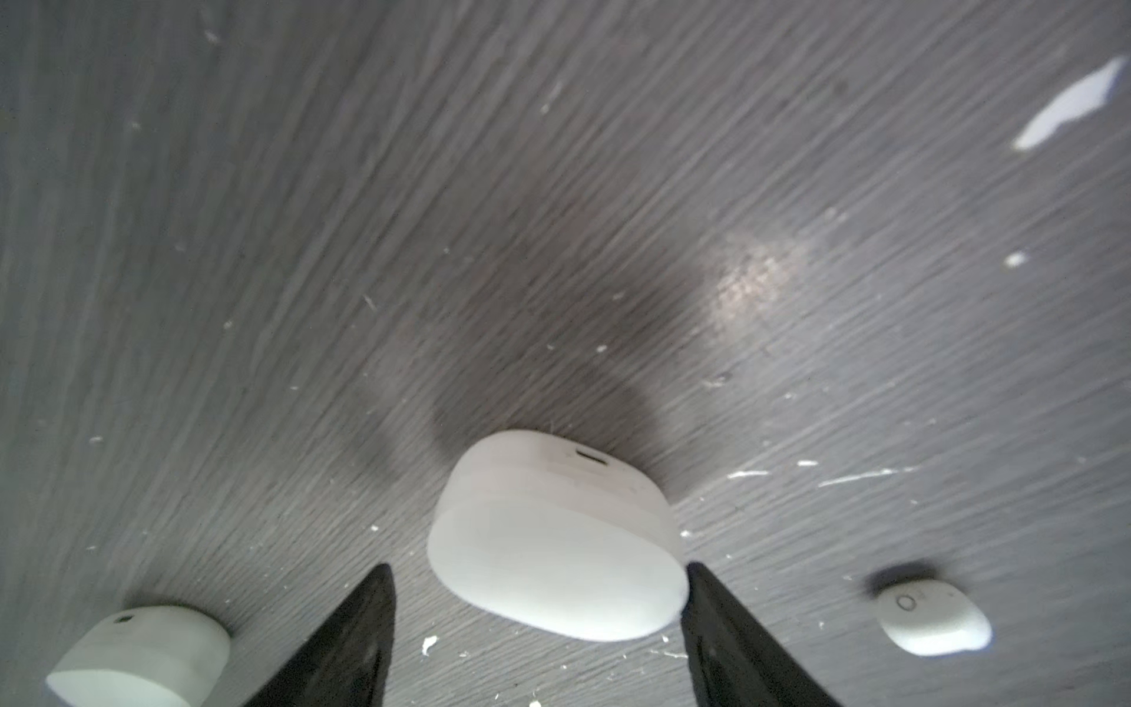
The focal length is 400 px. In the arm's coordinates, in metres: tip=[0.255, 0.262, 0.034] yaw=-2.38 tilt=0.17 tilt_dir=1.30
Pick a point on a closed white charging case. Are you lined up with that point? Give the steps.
Closed white charging case: pixel (551, 538)
Spot straight below the gripper: (535, 584)
Gap right in the image ≈ 0.004 m
Gap up in the image ≈ 0.021 m
Image right, in the arm's axes = (cos(yaw), sin(yaw)) = (cos(-2.38), sin(-2.38)) = (-0.724, -0.690)
Image up, in the arm's axes = (-sin(yaw), cos(yaw)) = (0.690, -0.724)
Move = gap right * image right + gap up * image up = 0.004 * (-0.724, -0.690) + 0.021 * (0.690, -0.724) = (0.012, -0.018) m
Goal = tip + move = (0.255, 0.262) + (0.012, -0.018) = (0.267, 0.244) m
Length of the move = sqrt(0.012^2 + (-0.018)^2) = 0.022 m
Lined up (within 0.02 m)? 0.022 >= 0.02, so no
